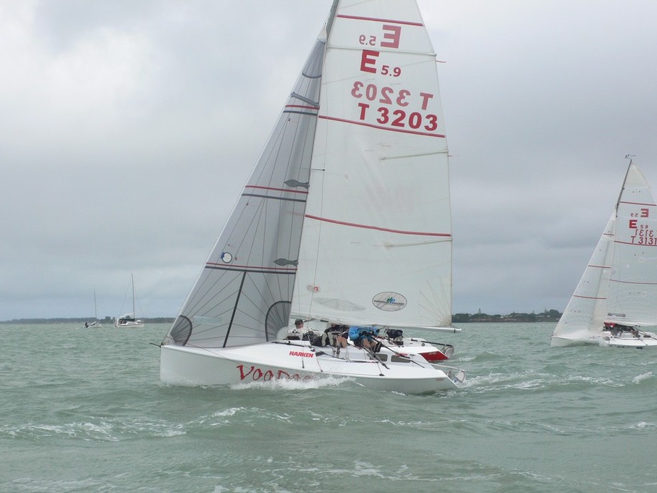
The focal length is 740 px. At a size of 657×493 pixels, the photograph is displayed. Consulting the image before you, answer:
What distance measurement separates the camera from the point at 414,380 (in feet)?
49.9

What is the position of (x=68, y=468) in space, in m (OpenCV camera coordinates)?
(-3.27, 2.79, 9.22)

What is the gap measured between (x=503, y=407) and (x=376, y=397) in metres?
2.70

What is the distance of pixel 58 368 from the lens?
78.8ft

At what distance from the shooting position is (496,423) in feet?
42.0

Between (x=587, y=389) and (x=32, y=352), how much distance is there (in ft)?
82.8

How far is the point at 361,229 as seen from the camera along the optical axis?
1615 cm

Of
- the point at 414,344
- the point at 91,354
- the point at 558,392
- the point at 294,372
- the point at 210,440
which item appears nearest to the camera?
the point at 210,440

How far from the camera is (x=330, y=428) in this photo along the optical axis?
11509 mm

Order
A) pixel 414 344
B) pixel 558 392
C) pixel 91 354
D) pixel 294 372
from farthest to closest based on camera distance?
1. pixel 91 354
2. pixel 414 344
3. pixel 558 392
4. pixel 294 372

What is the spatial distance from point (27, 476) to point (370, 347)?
28.4ft

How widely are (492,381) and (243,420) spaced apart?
32.2ft

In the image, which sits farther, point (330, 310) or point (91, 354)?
point (91, 354)

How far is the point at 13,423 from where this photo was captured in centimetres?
1225

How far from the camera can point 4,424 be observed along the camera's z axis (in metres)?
12.1

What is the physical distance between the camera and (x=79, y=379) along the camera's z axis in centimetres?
1976

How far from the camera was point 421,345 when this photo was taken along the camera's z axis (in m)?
27.5

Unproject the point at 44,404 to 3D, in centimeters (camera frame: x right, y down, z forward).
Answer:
(-560, 311, 1447)

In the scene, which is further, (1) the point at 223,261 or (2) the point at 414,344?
(2) the point at 414,344

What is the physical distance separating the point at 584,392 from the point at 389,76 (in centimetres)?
871

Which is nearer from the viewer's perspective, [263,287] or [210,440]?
[210,440]

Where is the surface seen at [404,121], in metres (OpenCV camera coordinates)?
(1.68, -2.75, 16.22)

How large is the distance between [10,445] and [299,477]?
460cm
